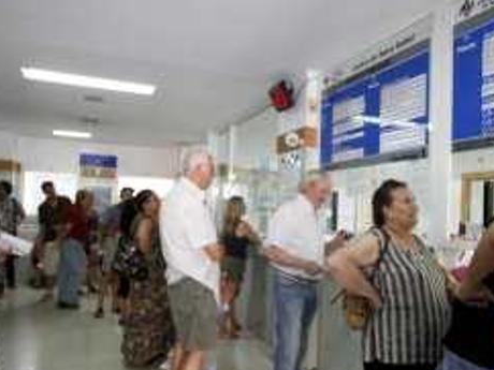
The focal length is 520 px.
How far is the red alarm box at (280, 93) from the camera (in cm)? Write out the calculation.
Endpoints: (282, 79), (282, 112)
Actual size ≈ 29.8 cm
Size in the image = 112 - 79 = 33 px
Depth = focal length * actual size / size in the image = 520 * 29.8 / 33 = 469.6 cm
